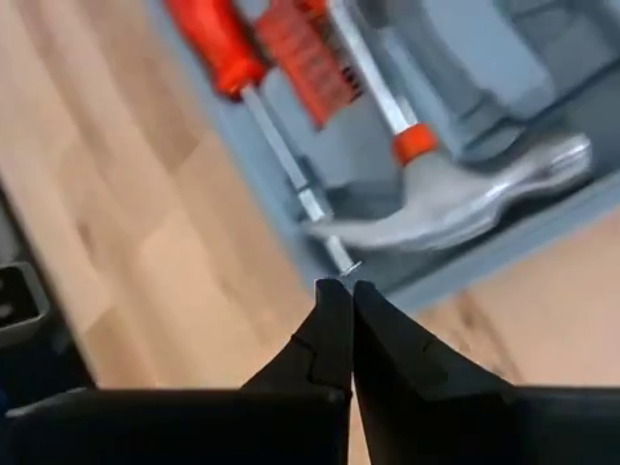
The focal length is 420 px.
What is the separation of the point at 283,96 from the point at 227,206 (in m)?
0.067

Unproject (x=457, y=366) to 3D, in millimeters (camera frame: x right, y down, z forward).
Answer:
(23, 21, 64)

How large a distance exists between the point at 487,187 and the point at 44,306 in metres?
0.280

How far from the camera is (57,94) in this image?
253 mm

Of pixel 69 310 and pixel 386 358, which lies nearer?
pixel 386 358

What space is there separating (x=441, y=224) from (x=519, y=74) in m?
0.044

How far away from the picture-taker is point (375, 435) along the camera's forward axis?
0.259ft

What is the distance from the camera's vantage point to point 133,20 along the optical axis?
8.32 inches

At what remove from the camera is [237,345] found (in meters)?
0.202

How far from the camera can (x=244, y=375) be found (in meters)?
0.202

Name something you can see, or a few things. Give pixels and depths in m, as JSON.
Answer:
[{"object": "hammer", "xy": [468, 206], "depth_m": 0.113}]

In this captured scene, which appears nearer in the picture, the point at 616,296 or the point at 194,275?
the point at 616,296

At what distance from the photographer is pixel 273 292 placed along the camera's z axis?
18.7 centimetres

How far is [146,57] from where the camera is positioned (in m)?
0.210

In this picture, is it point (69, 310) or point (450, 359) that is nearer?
point (450, 359)

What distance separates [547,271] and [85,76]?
0.250m

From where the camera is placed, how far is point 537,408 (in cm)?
3.4

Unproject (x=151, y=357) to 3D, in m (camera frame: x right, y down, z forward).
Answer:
(-0.090, 0.071, 0.237)
